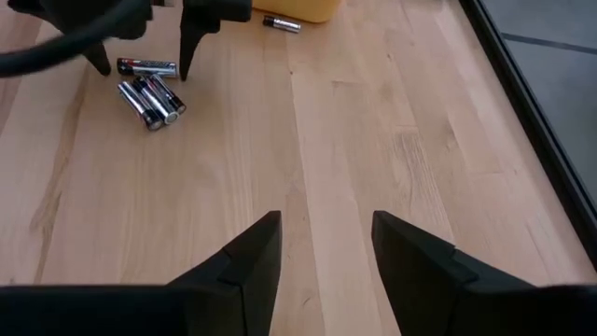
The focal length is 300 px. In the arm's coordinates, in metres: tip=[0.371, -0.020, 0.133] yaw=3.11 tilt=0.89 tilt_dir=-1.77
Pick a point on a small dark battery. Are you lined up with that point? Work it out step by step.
Small dark battery: at (174, 102)
Spot straight below the gripper: (274, 284)
Offset right in the image ~ -0.099 m
Offset up in the image ~ 0.144 m
Image right, in the arm's axes = (cos(yaw), sin(yaw)) = (cos(3.11), sin(3.11)) = (-1.000, 0.032)
Image up, in the arm's axes = (-sin(yaw), cos(yaw)) = (-0.032, -1.000)
Move = offset right * image right + offset up * image up = -0.099 * (-1.000, 0.032) + 0.144 * (-0.032, -1.000) = (0.094, -0.147) m
New position = tip + move = (0.371, -0.020) + (0.094, -0.147) = (0.465, -0.167) m
Length of the move = sqrt(0.094**2 + (-0.147)**2) = 0.174 m
Lined up (within 0.02 m)? 0.174 >= 0.02, so no
